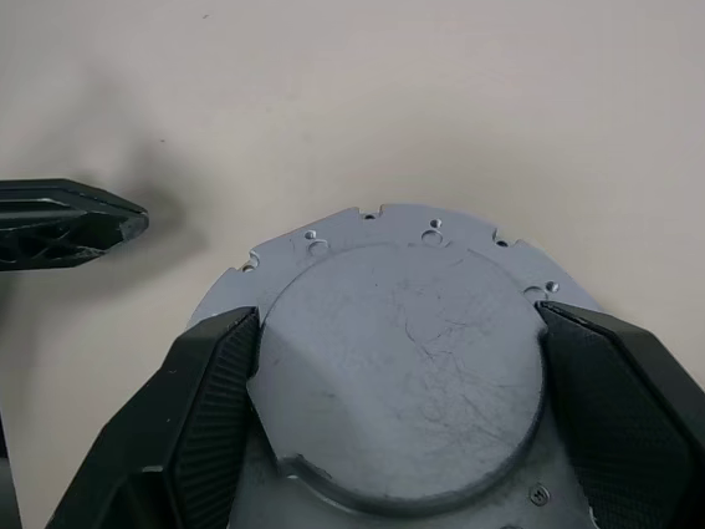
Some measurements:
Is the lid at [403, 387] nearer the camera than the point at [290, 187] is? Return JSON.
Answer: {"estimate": true}
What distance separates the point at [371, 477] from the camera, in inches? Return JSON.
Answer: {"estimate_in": 3.0}
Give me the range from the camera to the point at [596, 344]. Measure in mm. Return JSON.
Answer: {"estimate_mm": 77}
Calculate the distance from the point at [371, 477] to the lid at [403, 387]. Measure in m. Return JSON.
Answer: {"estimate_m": 0.017}
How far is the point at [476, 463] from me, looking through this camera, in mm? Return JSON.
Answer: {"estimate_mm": 78}
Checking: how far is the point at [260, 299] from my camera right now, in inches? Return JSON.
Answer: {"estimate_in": 4.0}
